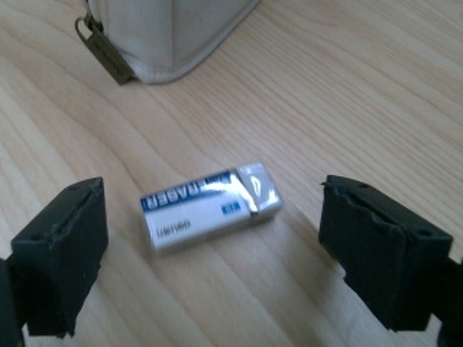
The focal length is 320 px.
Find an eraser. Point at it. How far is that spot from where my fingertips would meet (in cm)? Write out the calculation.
Where the fingertips would meet: pixel (212, 191), depth ≈ 11.2 cm
Eraser: pixel (227, 198), depth ≈ 10.1 cm
Forward = object depth - fingertip depth = 10.1 - 11.2 = -1.1 cm
Right of the fingertips ≈ 0.4 cm
Down from the fingertips ≈ 0.2 cm
Total distance = sqrt(forward^2 + right^2 + down^2) = sqrt((-1.1)^2 + 0.4^2 + 0.2^2) = 1.2 cm
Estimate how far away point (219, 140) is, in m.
0.123
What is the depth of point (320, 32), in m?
0.153
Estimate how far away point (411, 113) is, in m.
0.130
